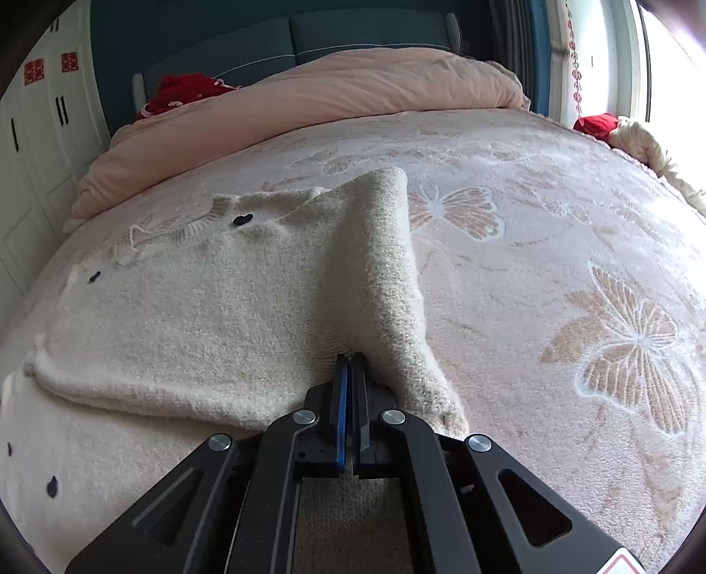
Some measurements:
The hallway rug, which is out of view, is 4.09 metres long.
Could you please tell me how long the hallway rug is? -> The hallway rug is 4.09 metres long.
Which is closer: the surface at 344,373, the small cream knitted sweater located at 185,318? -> the surface at 344,373
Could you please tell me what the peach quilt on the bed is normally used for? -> It is normally used to keep a person warm while they sleep.
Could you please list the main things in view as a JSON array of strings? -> ["sweater", "bed", "bedcover", "quilt", "headboard", "white cabinet", "curtain", "gripper"]
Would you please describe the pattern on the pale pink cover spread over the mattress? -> It has a pattern of butterflies in tan and white.
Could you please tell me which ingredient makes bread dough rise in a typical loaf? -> Yeast
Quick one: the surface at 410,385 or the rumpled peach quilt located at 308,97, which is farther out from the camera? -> the rumpled peach quilt located at 308,97
